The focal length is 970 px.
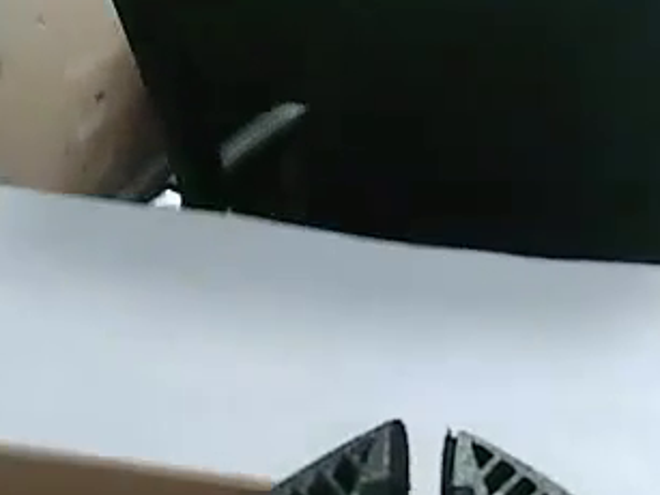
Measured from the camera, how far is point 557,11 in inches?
21.14

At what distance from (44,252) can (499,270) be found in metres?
0.227

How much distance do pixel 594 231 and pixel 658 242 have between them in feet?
0.141

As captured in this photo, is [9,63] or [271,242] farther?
[9,63]

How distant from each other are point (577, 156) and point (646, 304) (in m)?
0.157

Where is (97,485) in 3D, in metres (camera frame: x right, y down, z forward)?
(-0.068, 0.071, 0.295)

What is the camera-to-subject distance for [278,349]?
0.433 meters

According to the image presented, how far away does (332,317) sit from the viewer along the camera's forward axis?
45.5cm

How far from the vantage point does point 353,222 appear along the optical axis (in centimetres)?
70.1

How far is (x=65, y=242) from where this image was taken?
1.687 feet

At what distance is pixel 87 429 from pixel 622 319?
24.7 cm

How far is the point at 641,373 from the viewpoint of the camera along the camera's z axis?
1.374 ft

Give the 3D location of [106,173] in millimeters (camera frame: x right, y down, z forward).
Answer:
(-389, -128, 1795)

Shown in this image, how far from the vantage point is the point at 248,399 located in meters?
0.402

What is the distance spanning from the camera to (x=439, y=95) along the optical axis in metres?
0.607

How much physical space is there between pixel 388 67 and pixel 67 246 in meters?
0.222

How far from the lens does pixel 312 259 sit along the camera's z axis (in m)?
0.501

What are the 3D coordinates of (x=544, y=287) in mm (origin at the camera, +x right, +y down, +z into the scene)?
(108, 20, 479)

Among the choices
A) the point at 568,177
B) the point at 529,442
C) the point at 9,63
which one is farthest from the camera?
the point at 9,63

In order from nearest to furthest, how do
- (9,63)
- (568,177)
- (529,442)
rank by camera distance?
(529,442) < (568,177) < (9,63)

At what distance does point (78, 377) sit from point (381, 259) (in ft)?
0.533

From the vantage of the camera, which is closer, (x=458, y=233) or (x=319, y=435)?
(x=319, y=435)
